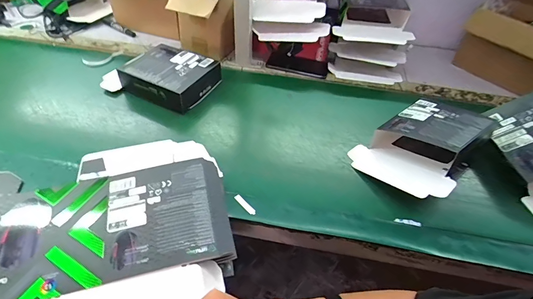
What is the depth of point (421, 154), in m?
0.611
